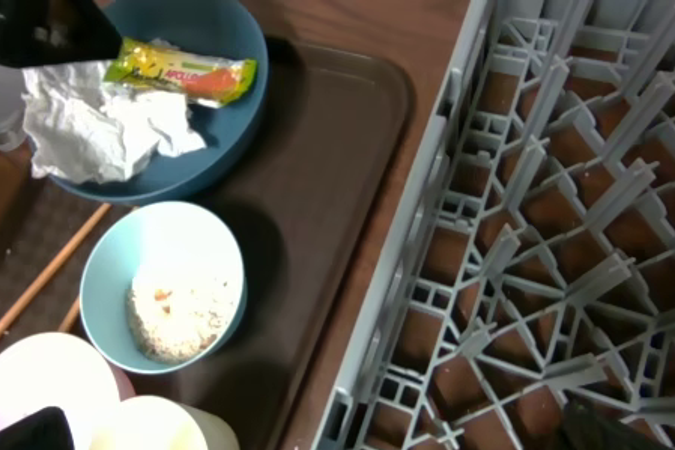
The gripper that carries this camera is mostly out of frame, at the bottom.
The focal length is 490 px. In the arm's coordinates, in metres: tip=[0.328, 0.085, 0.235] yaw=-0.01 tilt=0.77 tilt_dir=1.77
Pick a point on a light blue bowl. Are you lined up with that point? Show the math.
Light blue bowl: at (173, 235)
Going straight down, the gripper lands at: (379, 437)
Offset right in the image ≈ -0.142 m
Offset up in the image ≈ 0.140 m
Image right, in the arm's axes = (cos(yaw), sin(yaw)) = (cos(-0.01), sin(-0.01)) = (1.000, -0.010)
Image up, in the arm's axes = (-sin(yaw), cos(yaw)) = (0.010, 1.000)
Move = offset right · image right + offset up · image up = -0.142 · (1.000, -0.010) + 0.140 · (0.010, 1.000) = (-0.141, 0.141) m
New position = tip + move = (0.328, 0.085) + (-0.141, 0.141) = (0.187, 0.226) m
Distance to move = √((-0.141)² + 0.141²) = 0.199 m
Lined up (within 0.02 m)? 0.199 ≥ 0.02, so no
